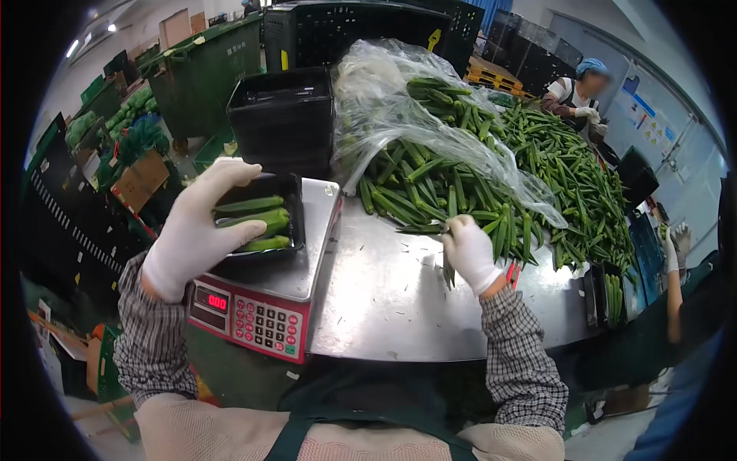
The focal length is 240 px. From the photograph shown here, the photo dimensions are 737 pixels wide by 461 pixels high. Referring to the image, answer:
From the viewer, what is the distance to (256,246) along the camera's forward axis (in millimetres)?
310

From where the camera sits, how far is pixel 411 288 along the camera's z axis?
0.438 m

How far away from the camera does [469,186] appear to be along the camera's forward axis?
53.9 centimetres

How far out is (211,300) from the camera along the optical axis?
0.309 metres

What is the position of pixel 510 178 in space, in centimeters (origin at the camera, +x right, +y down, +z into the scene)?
(34.2, -13.8, 52.2)

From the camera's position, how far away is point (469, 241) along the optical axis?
351 millimetres

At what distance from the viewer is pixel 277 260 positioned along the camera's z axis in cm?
32.8

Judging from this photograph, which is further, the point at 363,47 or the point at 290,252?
the point at 363,47

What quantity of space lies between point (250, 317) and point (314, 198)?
8.80 inches

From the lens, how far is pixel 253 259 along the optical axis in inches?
12.74

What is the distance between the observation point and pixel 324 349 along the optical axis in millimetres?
361

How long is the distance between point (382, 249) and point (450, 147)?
10.77 inches

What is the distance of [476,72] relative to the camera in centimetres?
342.1

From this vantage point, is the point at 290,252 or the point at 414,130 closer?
the point at 290,252

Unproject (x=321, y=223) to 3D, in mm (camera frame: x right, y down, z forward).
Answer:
(-87, -13, 361)

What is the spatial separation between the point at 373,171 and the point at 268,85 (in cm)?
32.1

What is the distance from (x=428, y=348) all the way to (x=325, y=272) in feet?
0.778

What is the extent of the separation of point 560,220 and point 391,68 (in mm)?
600

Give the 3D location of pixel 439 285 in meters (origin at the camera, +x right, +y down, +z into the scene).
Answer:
(0.123, 0.105, 0.447)

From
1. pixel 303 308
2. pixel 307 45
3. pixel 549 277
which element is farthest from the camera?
pixel 307 45

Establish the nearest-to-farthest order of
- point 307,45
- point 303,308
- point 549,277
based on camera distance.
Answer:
point 303,308
point 549,277
point 307,45

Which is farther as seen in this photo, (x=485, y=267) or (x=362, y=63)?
(x=362, y=63)

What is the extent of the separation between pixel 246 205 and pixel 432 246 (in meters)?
0.372
